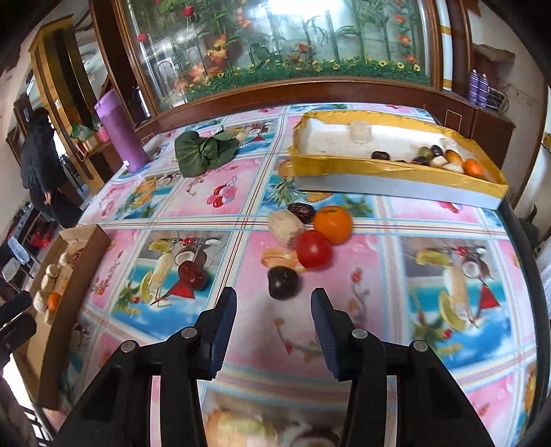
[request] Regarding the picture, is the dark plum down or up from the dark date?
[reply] down
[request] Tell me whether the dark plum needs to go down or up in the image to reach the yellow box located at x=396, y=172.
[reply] up
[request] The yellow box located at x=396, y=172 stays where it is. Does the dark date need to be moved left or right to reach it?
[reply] right
